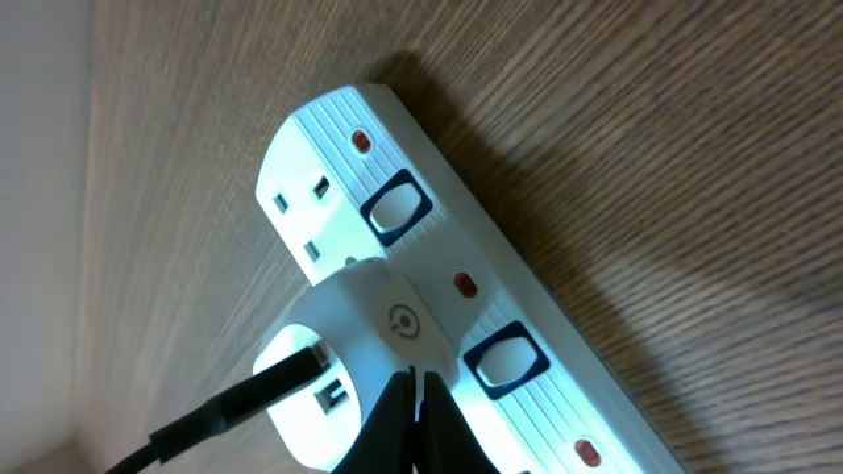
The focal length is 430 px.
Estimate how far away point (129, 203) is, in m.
0.325
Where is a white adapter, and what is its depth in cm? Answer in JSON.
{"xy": [364, 196], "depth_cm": 13.3}
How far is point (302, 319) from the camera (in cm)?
11.1
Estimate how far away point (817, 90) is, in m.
0.082
